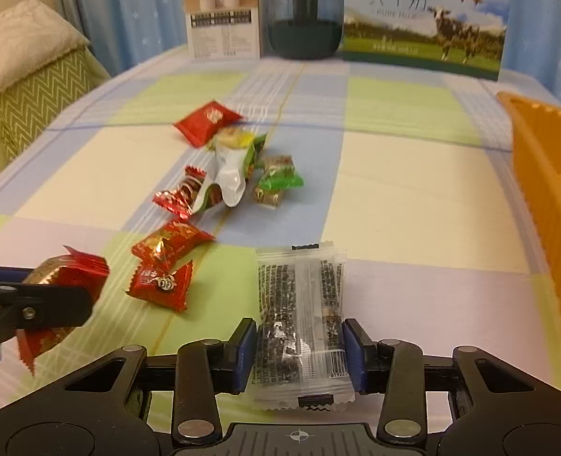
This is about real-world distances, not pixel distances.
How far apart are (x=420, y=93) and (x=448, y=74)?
135 mm

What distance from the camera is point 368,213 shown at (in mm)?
246

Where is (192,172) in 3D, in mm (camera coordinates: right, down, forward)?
(-68, -43, 267)

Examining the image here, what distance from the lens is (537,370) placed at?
142 mm

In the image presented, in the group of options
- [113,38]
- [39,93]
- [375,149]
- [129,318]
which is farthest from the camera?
[113,38]

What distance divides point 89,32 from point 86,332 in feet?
4.821

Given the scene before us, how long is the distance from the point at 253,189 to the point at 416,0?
43.4cm

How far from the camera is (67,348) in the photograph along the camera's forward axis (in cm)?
17.3

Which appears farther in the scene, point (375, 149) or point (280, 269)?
point (375, 149)

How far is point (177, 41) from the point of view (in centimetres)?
104.6

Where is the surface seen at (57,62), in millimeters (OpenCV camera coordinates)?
(-763, -568, 938)

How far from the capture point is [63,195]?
0.293 m

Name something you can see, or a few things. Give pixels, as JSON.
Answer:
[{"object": "clear black-speckled bar packet", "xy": [299, 307]}]

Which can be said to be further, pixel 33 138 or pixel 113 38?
pixel 113 38

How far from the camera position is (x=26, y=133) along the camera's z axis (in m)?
0.909

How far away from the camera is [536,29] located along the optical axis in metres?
0.519

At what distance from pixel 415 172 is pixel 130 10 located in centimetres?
123.9

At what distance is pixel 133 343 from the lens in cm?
17.6
